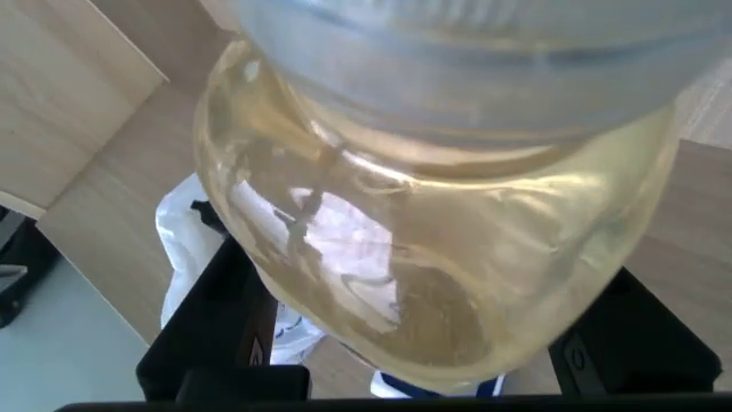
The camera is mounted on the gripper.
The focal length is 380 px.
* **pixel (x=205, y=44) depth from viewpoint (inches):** 27.7
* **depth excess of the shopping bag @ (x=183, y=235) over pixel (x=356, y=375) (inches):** 2.2
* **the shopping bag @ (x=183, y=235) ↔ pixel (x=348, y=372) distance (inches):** 9.3
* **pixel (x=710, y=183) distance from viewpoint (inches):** 14.6
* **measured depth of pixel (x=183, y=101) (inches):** 26.4
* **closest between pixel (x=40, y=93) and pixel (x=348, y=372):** pixel (x=348, y=372)
